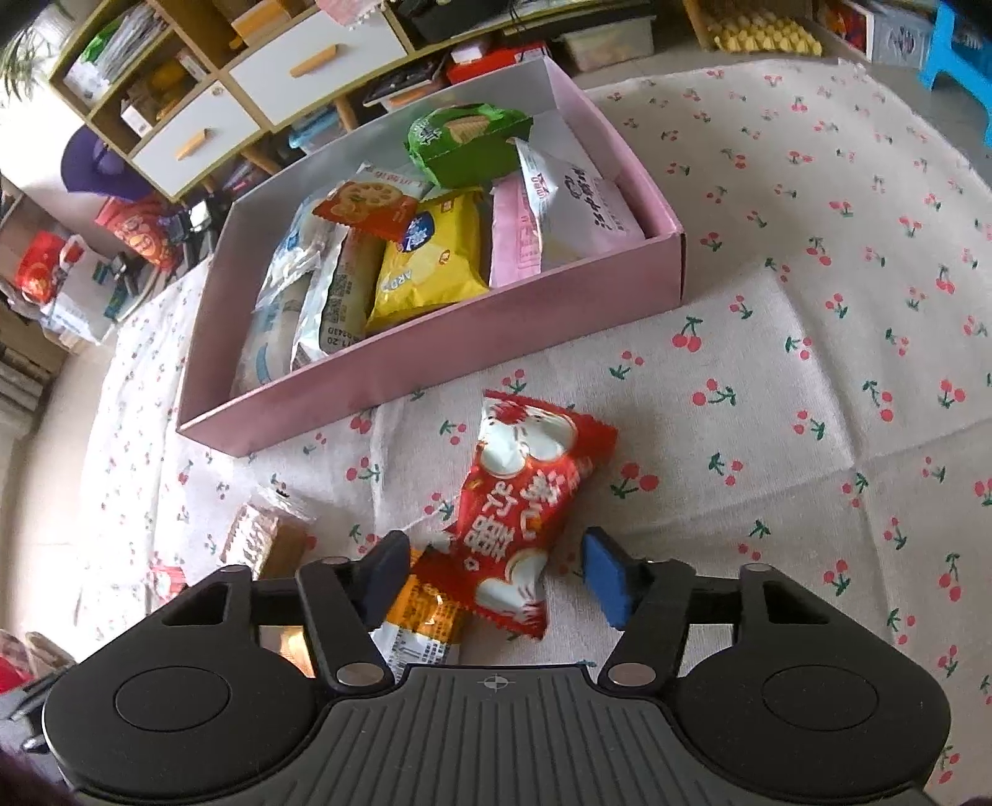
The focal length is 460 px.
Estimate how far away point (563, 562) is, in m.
0.16
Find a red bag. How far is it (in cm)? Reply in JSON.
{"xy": [535, 449], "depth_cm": 13.9}
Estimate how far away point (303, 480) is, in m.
0.21
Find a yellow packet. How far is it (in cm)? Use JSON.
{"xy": [428, 273], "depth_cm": 19.6}
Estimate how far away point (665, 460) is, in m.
0.16
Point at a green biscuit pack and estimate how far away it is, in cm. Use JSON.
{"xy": [459, 146], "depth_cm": 18.2}
